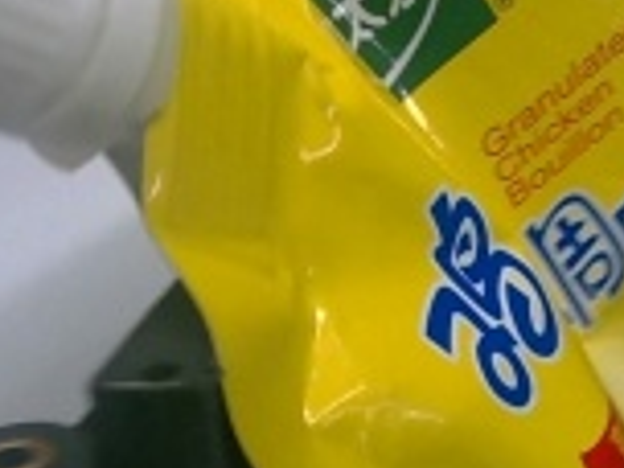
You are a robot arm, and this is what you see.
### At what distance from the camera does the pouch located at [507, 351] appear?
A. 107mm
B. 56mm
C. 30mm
A.

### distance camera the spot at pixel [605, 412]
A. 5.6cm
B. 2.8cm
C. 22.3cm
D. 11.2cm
D.

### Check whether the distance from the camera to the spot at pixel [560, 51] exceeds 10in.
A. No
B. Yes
A.

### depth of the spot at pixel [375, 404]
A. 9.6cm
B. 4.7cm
A.

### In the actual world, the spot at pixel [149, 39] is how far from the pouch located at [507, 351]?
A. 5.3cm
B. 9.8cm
A.

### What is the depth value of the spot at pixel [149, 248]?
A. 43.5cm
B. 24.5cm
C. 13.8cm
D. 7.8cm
B.

